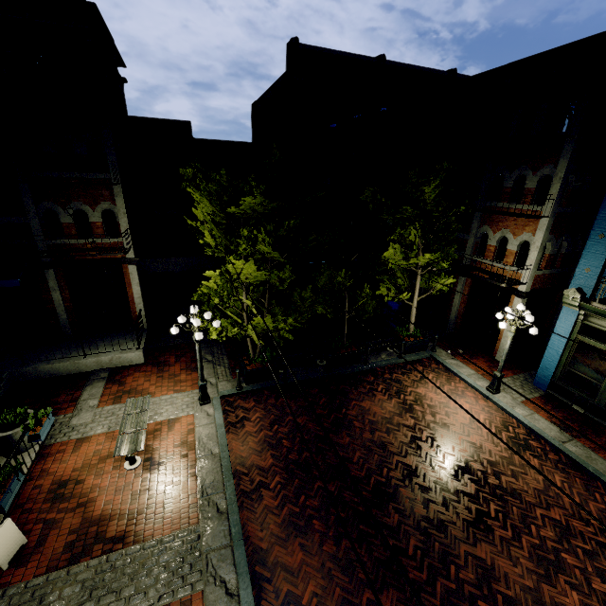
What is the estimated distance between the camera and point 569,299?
420 inches

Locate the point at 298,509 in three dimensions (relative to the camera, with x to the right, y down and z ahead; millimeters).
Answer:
(-106, 5129, 7512)

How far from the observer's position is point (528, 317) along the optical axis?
10172mm

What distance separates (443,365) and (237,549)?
10703 millimetres

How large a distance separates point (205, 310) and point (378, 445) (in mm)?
7043

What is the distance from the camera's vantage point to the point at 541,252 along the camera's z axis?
1199cm

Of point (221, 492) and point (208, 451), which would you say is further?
point (208, 451)

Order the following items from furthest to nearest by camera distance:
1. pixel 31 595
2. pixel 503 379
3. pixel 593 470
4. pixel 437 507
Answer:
1. pixel 503 379
2. pixel 593 470
3. pixel 437 507
4. pixel 31 595

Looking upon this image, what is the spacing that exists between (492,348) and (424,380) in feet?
15.2

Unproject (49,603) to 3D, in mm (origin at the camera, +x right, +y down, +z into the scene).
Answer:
(-4709, 5589, 5633)

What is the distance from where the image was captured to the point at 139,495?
760cm

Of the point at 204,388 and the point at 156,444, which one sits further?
the point at 204,388

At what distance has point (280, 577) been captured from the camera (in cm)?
624

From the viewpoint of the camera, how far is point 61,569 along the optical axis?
20.1ft

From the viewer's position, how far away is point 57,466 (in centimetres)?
827

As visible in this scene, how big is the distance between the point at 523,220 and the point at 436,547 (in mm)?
12155

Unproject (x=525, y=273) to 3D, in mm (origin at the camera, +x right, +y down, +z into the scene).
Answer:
(8931, -1200, 12188)

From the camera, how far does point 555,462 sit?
905cm

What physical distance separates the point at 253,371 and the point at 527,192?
13003 mm

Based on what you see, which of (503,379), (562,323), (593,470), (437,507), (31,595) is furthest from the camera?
(503,379)

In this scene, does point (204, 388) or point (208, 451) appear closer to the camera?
point (208, 451)

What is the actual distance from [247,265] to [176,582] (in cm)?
736

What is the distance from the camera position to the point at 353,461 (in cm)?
885
